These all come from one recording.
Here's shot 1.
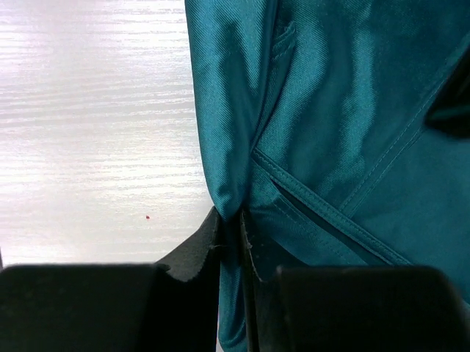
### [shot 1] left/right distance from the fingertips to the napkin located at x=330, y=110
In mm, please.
49 mm right

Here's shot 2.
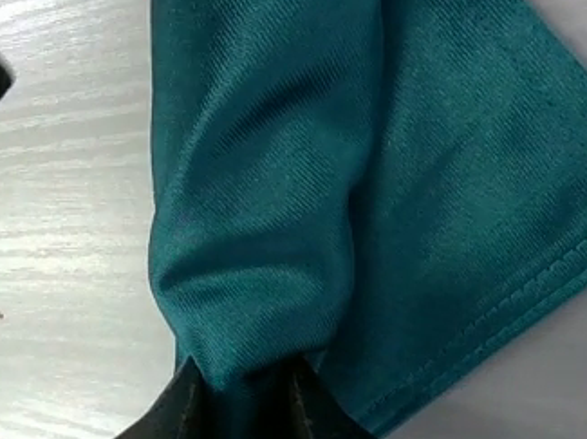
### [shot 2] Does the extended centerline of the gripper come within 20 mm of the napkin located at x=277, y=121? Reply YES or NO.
NO

